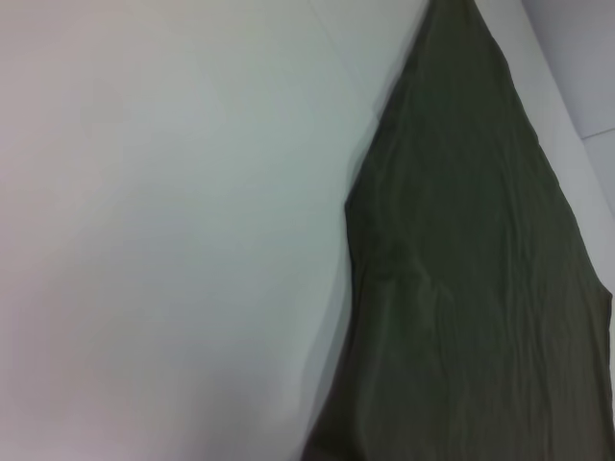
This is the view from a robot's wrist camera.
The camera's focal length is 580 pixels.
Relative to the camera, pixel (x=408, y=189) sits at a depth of 0.363 metres.
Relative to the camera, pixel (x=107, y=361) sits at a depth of 0.171 metres.
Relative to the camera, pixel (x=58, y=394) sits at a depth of 0.157 metres.
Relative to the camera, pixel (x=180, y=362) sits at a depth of 0.193 metres.
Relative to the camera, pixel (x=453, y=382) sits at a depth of 0.345 metres.
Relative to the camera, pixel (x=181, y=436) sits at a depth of 0.186 metres.
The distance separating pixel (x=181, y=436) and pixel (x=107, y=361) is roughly 0.036 metres.
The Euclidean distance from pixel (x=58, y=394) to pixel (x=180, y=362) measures 0.043 metres.
